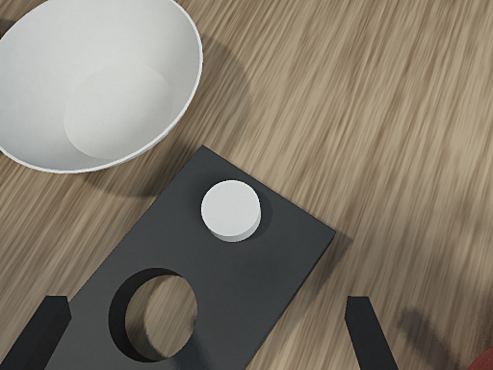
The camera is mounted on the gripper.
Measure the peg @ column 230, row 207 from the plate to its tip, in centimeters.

Around 1.1 cm

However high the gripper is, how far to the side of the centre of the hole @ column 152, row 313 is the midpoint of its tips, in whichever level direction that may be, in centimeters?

Around 3.5 cm

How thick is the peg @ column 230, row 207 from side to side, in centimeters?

Around 2.8 cm

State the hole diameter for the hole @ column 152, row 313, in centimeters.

Around 4.3 cm

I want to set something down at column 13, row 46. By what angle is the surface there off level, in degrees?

Around 62 degrees

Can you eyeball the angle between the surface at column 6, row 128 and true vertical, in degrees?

Around 30 degrees

